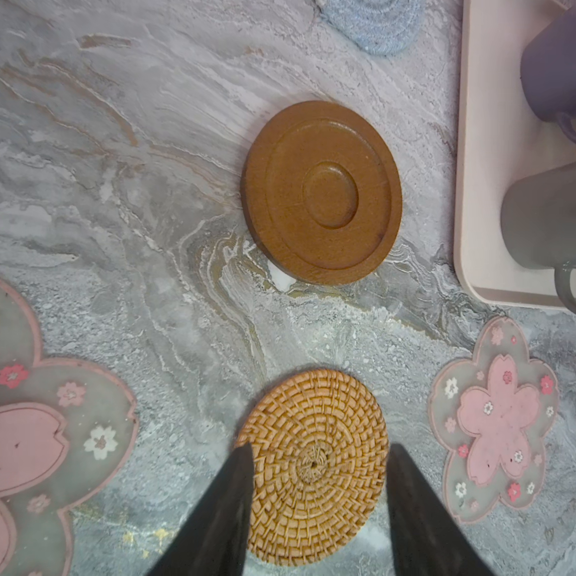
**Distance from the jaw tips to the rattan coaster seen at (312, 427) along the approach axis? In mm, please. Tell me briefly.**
Close to 85 millimeters.

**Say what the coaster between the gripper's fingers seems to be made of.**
It seems to be made of woven rattan or wicker.

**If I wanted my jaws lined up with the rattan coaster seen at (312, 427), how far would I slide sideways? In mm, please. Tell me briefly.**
From here, 4 millimeters to the left.

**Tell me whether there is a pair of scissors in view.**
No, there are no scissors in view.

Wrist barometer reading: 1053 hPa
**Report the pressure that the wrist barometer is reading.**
The wrist barometer reads 1053 hPa.

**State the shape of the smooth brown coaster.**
The smooth brown coaster is round.

